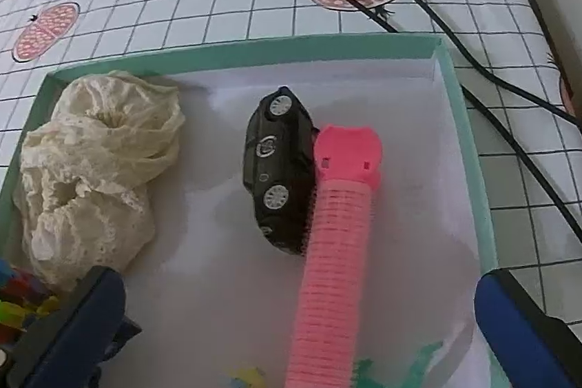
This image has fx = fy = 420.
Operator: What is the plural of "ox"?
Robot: The plural of "ox" is "oxen".
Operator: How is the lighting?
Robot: Dim and a bit dull
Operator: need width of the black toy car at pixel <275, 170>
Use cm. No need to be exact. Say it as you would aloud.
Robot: Three centimetres
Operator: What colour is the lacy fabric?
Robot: The lacy fabric is cream.
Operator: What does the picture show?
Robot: A shallow box holds a toy car, a ridged tube-like object, some bunched lacy fabric and a few small colourful items, with gripper fingers at the edges.
